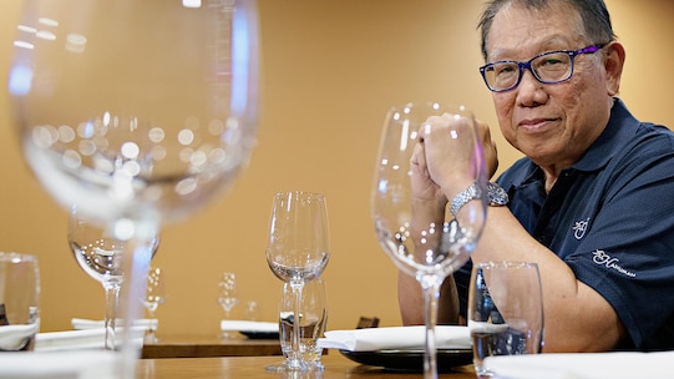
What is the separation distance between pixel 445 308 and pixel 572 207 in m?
0.34

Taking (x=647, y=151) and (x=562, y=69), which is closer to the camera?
(x=647, y=151)

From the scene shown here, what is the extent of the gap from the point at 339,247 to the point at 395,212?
327cm

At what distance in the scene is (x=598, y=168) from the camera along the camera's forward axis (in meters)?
1.40

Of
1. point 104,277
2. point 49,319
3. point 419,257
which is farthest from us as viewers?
point 49,319

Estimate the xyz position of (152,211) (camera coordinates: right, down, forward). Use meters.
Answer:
(-0.09, 0.01, 0.39)

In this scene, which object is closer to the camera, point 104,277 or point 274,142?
point 104,277

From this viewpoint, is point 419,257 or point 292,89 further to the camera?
point 292,89

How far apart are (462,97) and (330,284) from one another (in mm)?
1303

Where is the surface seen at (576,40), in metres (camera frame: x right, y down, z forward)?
(0.49, -0.30, 1.46)

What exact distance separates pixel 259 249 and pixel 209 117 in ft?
11.2

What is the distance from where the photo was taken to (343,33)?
13.3ft

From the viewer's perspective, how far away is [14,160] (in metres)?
3.48

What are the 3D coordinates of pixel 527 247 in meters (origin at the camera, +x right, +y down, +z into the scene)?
(0.28, 0.09, 1.07)

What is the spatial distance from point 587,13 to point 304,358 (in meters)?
0.90

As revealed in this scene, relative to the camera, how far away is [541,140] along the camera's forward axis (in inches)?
59.1

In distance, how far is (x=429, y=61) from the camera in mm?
4165

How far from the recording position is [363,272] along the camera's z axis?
12.9 ft

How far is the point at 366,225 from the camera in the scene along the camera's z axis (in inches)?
157

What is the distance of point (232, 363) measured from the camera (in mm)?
1192

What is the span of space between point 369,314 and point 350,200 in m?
0.61

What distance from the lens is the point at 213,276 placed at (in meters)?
3.70

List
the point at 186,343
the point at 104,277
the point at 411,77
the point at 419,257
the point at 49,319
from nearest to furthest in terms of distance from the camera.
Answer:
the point at 419,257, the point at 104,277, the point at 186,343, the point at 49,319, the point at 411,77
